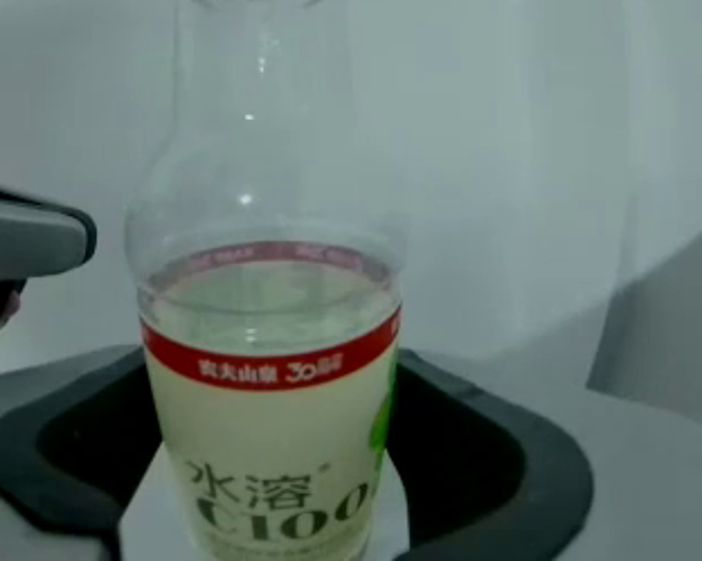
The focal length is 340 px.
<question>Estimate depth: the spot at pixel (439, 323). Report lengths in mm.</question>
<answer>It's about 513 mm away.</answer>
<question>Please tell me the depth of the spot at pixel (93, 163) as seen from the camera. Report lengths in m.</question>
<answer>0.259 m or so.</answer>
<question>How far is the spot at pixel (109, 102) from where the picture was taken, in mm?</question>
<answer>Depth: 242 mm.</answer>
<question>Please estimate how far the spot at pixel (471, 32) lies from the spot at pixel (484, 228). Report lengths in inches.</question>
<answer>My estimate is 10.5 in.</answer>
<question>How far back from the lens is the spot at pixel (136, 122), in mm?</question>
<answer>261 mm, roughly.</answer>
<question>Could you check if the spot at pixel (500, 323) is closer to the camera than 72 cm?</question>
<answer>Yes.</answer>
